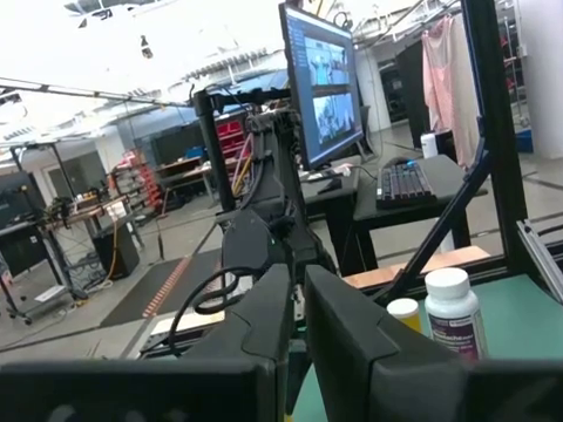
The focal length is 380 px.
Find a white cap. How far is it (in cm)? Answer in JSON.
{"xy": [448, 285], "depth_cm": 46.5}
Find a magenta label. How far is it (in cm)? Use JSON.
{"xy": [455, 332], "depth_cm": 46.9}
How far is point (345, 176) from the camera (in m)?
1.215
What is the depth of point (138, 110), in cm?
500.6
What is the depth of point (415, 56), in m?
4.223
